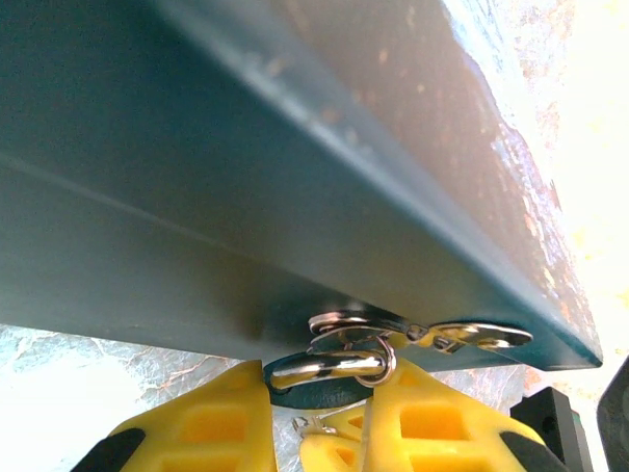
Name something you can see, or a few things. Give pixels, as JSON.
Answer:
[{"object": "padlock", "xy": [299, 392]}]

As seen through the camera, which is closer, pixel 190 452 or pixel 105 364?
pixel 190 452

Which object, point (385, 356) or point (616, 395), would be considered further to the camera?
point (616, 395)

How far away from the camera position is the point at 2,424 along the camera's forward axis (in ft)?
0.38

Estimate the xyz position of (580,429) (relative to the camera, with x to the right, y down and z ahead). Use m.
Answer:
(0.103, 0.075, 0.158)

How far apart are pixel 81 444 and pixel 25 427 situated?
1.9 centimetres

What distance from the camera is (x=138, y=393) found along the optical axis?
0.14m

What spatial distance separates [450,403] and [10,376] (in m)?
0.12

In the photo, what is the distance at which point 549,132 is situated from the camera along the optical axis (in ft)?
1.46

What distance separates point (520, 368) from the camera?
1.646ft

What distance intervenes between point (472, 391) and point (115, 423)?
34.2cm

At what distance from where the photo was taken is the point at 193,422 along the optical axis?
7.0cm

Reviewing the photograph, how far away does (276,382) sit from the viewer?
0.234 ft

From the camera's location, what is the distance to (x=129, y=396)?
14.2 cm

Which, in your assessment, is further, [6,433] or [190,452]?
[6,433]

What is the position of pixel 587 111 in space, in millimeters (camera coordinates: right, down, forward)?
(350, -159, 517)

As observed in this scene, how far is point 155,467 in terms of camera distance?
0.06 metres

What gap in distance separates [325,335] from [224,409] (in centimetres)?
2.2
